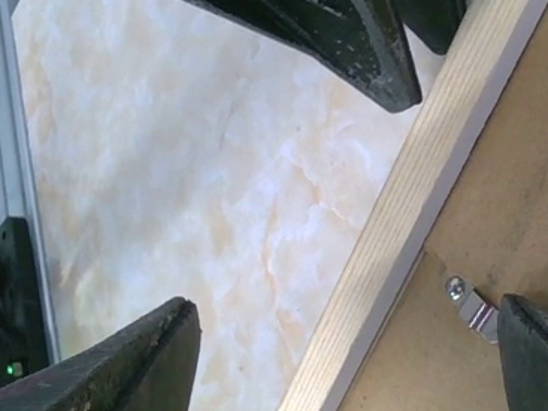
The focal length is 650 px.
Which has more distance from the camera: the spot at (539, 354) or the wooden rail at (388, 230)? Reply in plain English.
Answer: The wooden rail at (388, 230) lies farther out.
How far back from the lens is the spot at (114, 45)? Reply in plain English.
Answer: Roughly 0.353 metres.
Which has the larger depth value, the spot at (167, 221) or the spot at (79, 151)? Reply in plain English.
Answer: Probably the spot at (79, 151).
